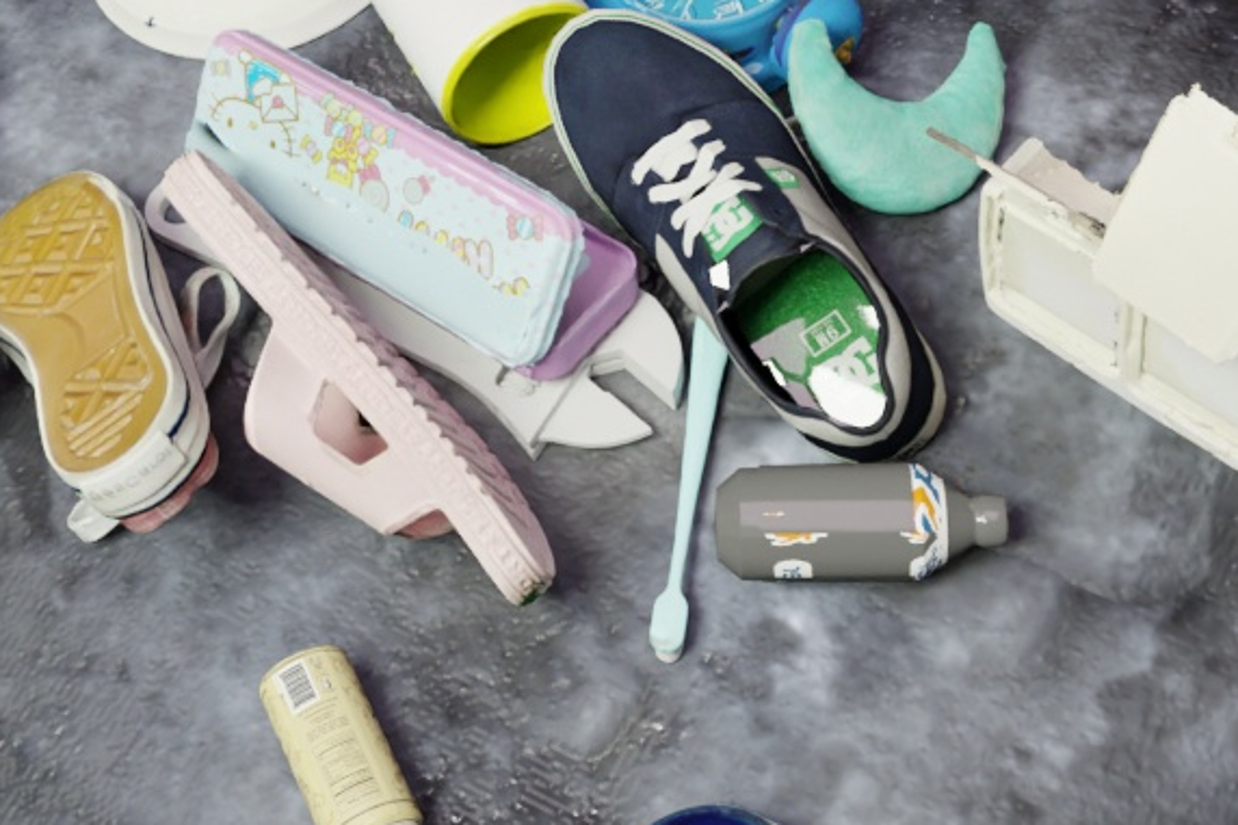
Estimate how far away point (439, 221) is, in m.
0.829
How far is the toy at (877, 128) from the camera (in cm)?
86.2
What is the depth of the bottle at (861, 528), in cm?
77.7
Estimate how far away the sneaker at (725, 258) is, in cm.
81.3
